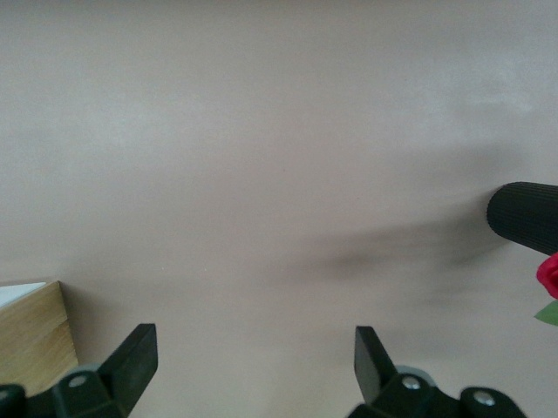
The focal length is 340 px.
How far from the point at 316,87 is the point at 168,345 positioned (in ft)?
1.714

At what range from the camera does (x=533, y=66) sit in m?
0.515

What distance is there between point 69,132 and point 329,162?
1.427 feet

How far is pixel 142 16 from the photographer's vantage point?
52.2 cm

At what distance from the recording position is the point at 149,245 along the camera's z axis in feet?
1.925

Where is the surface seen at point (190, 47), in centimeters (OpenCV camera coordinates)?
(-14.3, -25.7, 52.8)

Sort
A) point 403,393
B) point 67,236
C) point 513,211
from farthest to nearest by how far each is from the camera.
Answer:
1. point 67,236
2. point 513,211
3. point 403,393

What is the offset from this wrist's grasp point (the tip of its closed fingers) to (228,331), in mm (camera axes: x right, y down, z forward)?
(-84, 159, 445)

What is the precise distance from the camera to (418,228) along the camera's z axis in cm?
56.4

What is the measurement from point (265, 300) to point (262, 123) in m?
0.305

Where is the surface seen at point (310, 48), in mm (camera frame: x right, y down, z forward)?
(46, -252, 522)

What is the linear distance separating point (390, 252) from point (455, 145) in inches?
8.00

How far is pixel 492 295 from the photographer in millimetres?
579

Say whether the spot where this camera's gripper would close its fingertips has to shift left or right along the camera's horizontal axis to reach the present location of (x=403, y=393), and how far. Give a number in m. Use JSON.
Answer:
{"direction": "right", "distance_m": 0.048}

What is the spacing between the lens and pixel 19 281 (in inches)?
23.95

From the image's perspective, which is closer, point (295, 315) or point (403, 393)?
point (403, 393)

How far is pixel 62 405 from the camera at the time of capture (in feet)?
0.319

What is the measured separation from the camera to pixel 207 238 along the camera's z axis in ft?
1.905

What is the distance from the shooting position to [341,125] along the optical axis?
54.0 cm

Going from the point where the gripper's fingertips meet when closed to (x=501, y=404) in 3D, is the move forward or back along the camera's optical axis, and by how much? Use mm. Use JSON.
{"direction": "back", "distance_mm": 71}

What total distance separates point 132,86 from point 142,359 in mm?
517

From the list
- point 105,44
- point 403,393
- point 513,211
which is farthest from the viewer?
point 105,44

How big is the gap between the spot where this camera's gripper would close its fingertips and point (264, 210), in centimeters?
40.9

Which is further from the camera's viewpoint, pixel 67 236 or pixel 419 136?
pixel 67 236

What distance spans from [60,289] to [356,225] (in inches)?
21.32

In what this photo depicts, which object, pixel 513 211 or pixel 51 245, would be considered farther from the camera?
pixel 51 245

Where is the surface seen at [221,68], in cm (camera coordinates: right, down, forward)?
(-9.5, -22.5, 53.2)
